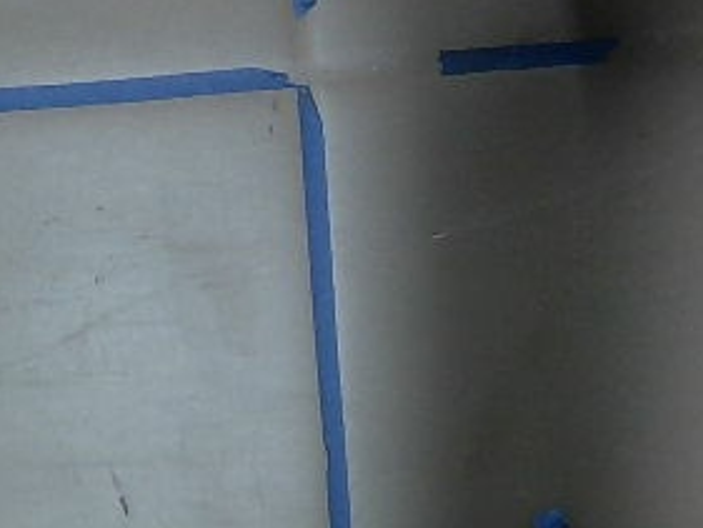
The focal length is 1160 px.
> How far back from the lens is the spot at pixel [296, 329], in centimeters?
About 52.1 centimeters
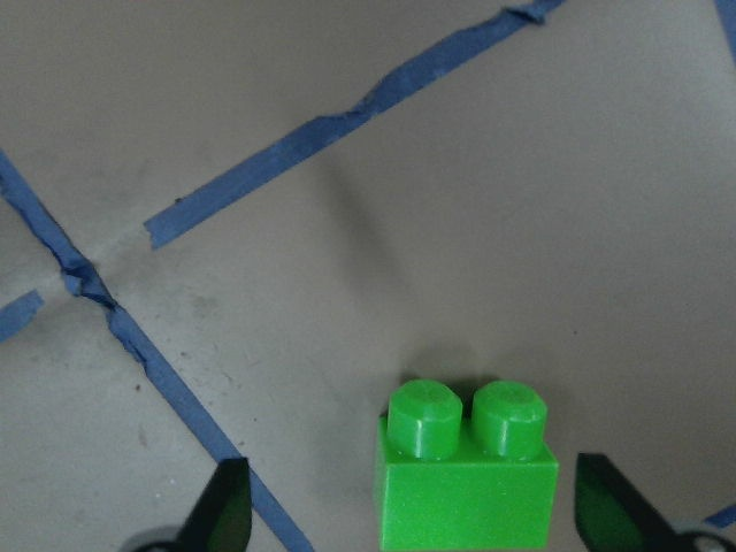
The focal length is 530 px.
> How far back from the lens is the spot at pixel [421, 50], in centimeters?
About 17.6 centimeters
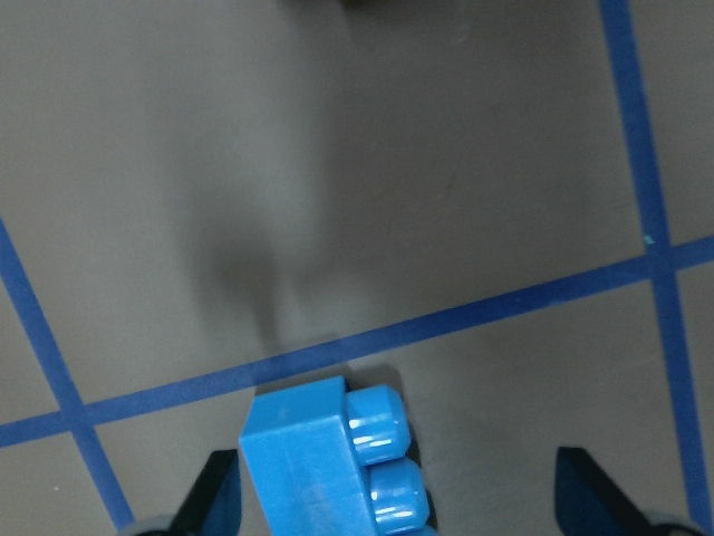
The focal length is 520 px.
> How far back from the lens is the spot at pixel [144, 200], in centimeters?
About 19.5 centimeters
